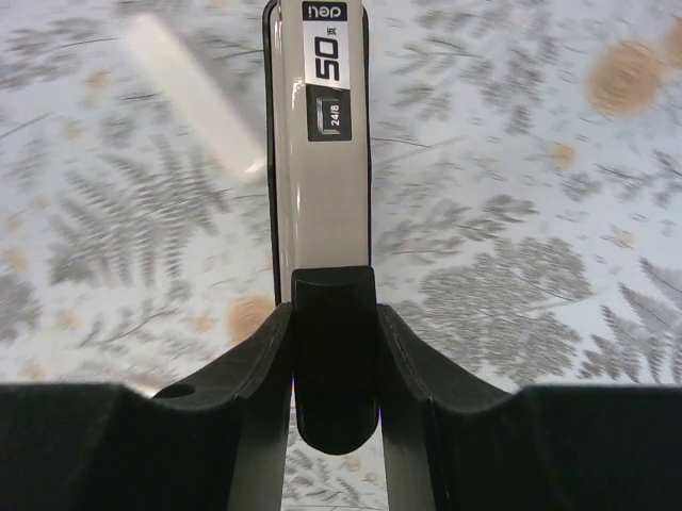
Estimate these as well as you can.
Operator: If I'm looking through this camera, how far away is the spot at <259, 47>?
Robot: Depth: 26.1 centimetres.
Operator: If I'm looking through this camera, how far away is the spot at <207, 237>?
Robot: Depth: 29.3 centimetres.
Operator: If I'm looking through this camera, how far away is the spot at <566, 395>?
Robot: Depth: 3.4 centimetres.
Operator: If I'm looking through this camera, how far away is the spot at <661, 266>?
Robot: Depth: 26.2 centimetres.
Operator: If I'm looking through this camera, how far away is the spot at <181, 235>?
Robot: Depth: 29.5 centimetres.
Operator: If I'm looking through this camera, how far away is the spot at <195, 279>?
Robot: Depth: 30.2 centimetres.
